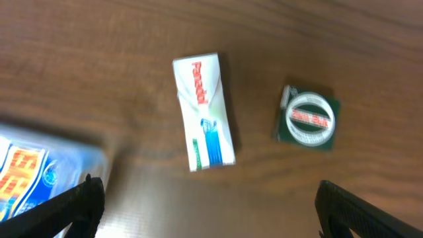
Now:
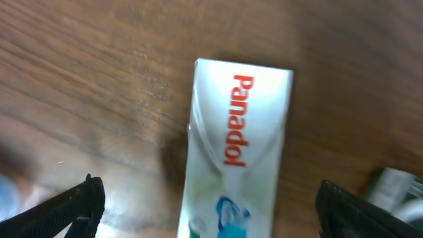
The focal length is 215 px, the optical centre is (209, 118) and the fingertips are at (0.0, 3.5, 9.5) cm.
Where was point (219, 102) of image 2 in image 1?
[188, 77]
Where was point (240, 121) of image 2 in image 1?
[200, 83]
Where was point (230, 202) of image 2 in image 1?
[206, 120]
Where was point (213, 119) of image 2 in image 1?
[188, 85]
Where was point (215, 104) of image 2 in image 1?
[186, 78]
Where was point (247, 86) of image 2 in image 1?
[198, 66]
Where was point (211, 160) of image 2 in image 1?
[192, 104]
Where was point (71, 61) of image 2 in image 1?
[109, 83]
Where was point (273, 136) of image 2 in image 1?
[217, 85]
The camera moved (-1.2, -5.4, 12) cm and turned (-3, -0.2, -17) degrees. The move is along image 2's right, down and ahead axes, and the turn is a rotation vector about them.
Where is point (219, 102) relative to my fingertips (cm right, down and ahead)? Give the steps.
In image 1: (188, 77)
Lens distortion: small
Corrected for the turn = (188, 77) rotated by (3, 0.2, 17) degrees = (203, 61)
Shift in y = 61 − 102 = -41 px
Pixels from centre = 61 − 118 = -57 px
Depth = (focal length × move down − pixels from centre × move ahead) ÷ shift = (215 × (-5.4) − (-57) × 12) ÷ (-41) = (-1161 − (-684)) ÷ (-41) = -477 ÷ (-41) = 11.6 cm
Right of the camera = (x − centre x) × depth ÷ focal length = (219 − 209) × 11.6 ÷ 215 = 0.5 cm
Down from the camera = (y − centre y) × depth ÷ focal length = (102 − 118) × 11.6 ÷ 215 = -0.9 cm
Offset = (right, down, depth) − fingertips = (0.5, -0.9, 11.6) − (0.0, 3.5, 9.5) = (0.5, -4.4, 2.1) cm
Between the fingers? no
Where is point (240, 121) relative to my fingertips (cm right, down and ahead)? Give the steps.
In image 1: (200, 83)
Lens distortion: small
Corrected for the turn = (200, 83) rotated by (3, 0.2, 17) degrees = (213, 70)
Shift in y = 70 − 121 = -51 px
Pixels from centre = 70 − 118 = -48 px
Depth = (focal length × move down − pixels from centre × move ahead) ÷ shift = (215 × (-5.4) − (-48) × 12) ÷ (-51) = (-1161 − (-576)) ÷ (-51) = -585 ÷ (-51) = 11.5 cm
Right of the camera = (x − centre x) × depth ÷ focal length = (240 − 209) × 11.5 ÷ 215 = 1.7 cm
Down from the camera = (y − centre y) × depth ÷ focal length = (121 − 118) × 11.5 ÷ 215 = 0.2 cm
Offset = (right, down, depth) − fingertips = (1.7, 0.2, 11.5) − (0.0, 3.5, 9.5) = (1.7, -3.3, 2.0) cm
Between the fingers? no
